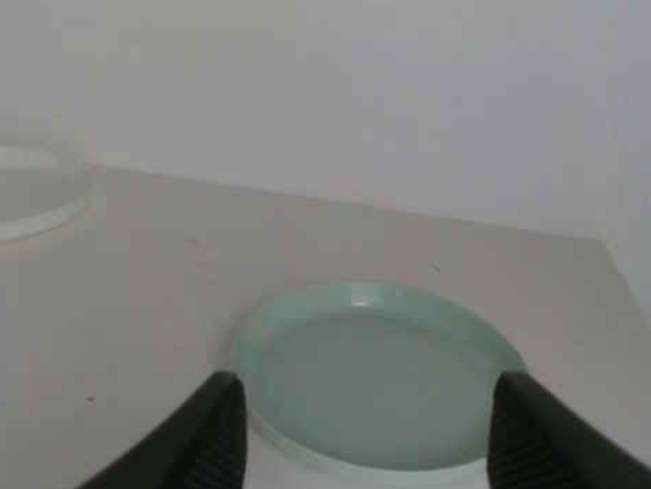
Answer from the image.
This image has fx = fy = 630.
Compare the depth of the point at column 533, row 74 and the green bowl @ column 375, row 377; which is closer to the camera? the green bowl @ column 375, row 377
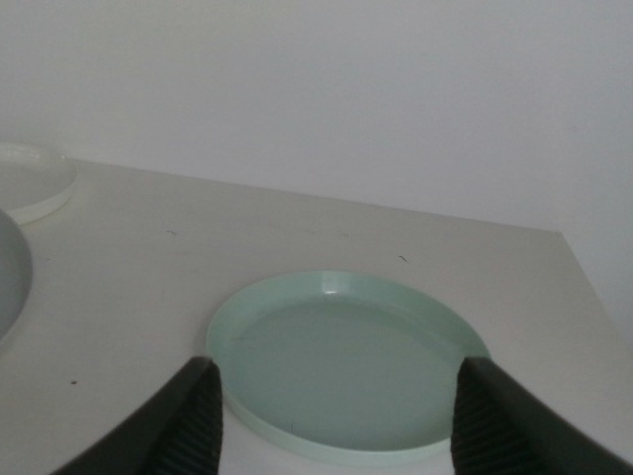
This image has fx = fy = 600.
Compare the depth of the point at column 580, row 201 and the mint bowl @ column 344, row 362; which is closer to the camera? the mint bowl @ column 344, row 362
